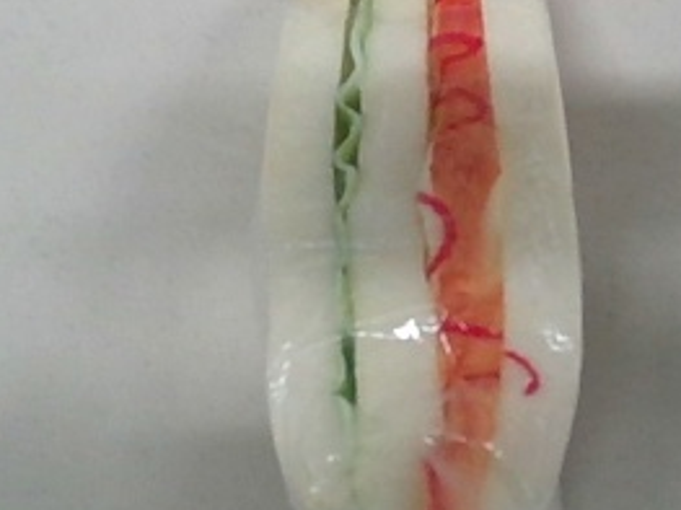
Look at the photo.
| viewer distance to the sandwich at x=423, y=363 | 137 mm. |
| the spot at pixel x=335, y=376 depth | 140 mm. |
